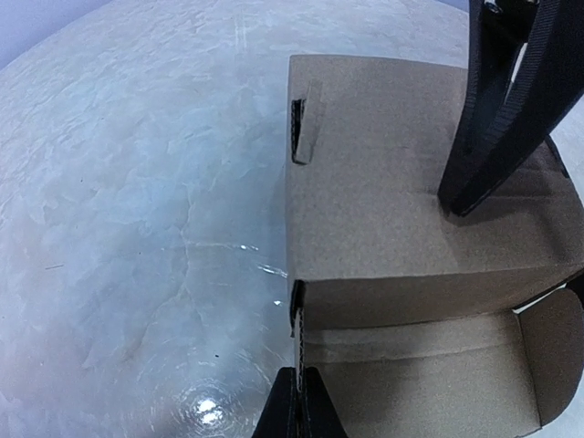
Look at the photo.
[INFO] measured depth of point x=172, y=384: 11.1 cm
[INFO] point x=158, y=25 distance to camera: 29.3 cm
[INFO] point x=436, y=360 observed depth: 11.5 cm
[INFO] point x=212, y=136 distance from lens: 18.6 cm
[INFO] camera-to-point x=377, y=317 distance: 11.1 cm
